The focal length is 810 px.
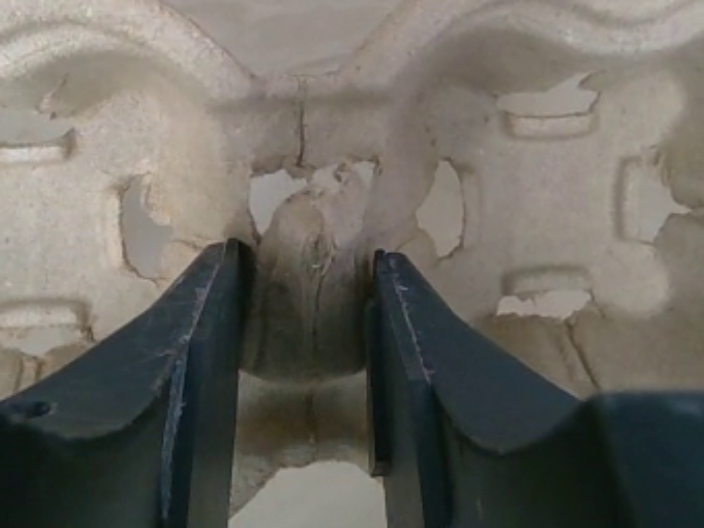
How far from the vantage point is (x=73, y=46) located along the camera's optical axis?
12.5 cm

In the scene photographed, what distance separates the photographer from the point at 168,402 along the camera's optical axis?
81 mm

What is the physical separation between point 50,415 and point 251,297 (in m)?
0.07

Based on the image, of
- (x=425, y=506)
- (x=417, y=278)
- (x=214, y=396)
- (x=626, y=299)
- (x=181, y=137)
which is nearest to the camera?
(x=425, y=506)

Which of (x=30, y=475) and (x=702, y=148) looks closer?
(x=30, y=475)

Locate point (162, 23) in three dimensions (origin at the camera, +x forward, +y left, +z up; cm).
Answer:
(12.1, 2.9, 3.7)

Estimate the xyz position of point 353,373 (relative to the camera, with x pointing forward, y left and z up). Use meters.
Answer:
(0.141, 0.000, -0.018)

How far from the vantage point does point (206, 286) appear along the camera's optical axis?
0.12 meters

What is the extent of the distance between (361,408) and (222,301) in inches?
1.50

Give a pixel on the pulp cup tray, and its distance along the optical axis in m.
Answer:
[593,154], 0.170 m

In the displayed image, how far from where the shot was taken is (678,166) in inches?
6.68

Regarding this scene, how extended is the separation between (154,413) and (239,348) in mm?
58

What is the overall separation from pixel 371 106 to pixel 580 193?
0.07 metres

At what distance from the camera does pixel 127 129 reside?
0.16 metres

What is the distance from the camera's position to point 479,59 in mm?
140

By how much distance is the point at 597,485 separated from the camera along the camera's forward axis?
4.2 centimetres

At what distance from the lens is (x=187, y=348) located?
95 mm
